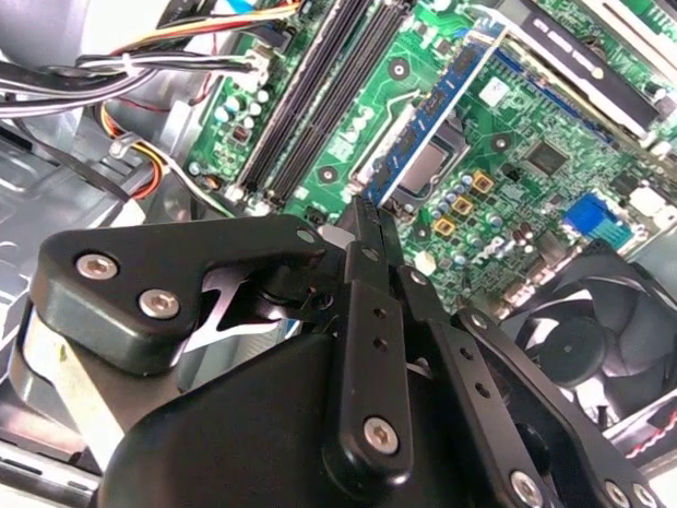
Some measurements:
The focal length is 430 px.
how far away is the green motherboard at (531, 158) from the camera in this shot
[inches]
Looks like 10.3 inches.
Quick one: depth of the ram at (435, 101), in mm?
Looks like 178 millimetres.
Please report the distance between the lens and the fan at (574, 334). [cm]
Roughly 21.6 centimetres.
